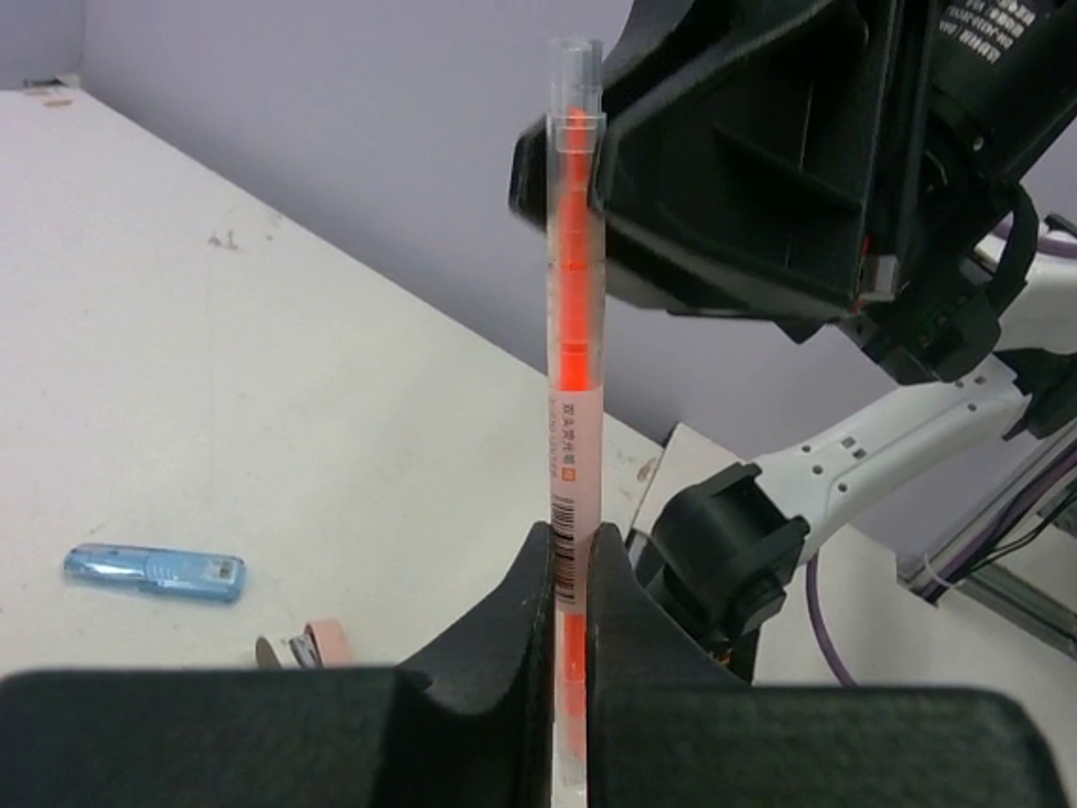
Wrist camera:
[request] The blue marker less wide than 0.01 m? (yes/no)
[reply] No.
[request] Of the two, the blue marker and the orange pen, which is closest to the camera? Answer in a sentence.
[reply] The orange pen is closer.
